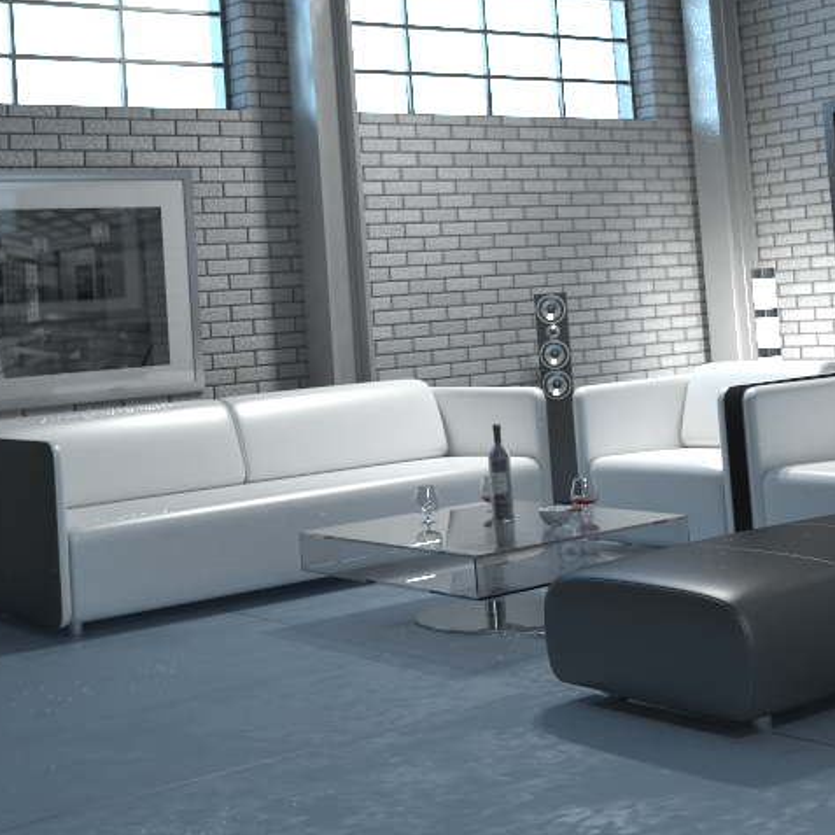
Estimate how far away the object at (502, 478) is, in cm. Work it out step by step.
Endpoints: (495, 423), (503, 522)
Actual size ≈ 33.0 cm
Apparent size = √((503 - 495)² + (522 - 423)²) = 99 px
Focal length ≈ 1550 px
Distance from the camera = focal length · actual size / apparent size = 1550 · 33.0 / 99 = 516.7 cm
